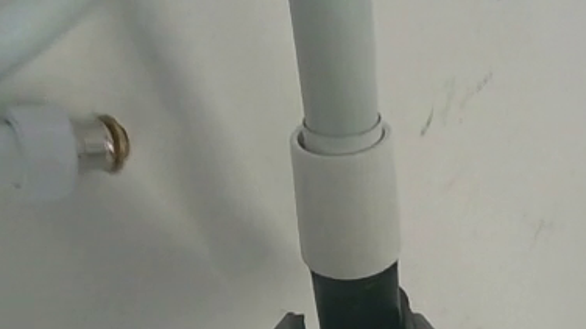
How much jaw opening does the small metal fitting seen at column 103, row 141 require (cm)? Tell me briefly.
Answer:
Around 1.5cm, I'd say.
